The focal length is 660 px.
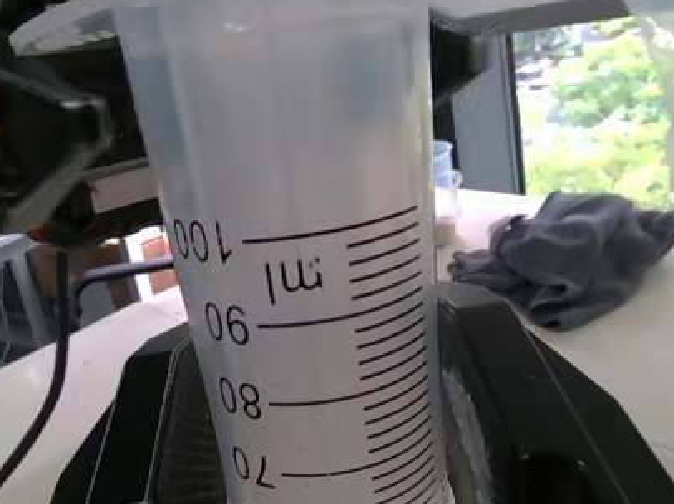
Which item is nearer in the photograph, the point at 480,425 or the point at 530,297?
the point at 480,425

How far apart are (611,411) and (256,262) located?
4.0 centimetres

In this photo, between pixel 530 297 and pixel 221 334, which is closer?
pixel 221 334

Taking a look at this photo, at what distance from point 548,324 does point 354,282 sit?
43.7 cm

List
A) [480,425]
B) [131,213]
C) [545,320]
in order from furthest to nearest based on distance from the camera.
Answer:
[545,320] → [131,213] → [480,425]

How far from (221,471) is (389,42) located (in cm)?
5.8

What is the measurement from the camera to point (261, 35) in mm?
68

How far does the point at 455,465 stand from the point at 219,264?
4.3cm

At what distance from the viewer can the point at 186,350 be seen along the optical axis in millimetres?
83

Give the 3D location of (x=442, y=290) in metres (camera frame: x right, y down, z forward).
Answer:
(0.014, 0.005, 0.089)

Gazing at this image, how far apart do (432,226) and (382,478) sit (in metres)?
0.033

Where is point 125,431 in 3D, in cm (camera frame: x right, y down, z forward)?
(-2.3, 1.9, 6.7)

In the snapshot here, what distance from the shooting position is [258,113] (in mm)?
70

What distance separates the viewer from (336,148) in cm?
7.2

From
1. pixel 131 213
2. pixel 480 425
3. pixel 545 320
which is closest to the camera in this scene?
pixel 480 425

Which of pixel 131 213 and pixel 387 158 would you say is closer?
pixel 387 158

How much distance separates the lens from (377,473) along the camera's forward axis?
8.3 centimetres

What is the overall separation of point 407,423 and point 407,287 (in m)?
0.018

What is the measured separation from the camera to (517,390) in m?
0.068

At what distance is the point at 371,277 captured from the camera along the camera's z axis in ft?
0.248

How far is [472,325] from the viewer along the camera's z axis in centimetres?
7.9

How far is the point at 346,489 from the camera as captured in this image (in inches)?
3.25

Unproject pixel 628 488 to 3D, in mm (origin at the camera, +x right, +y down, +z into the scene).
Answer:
(28, 23, 65)
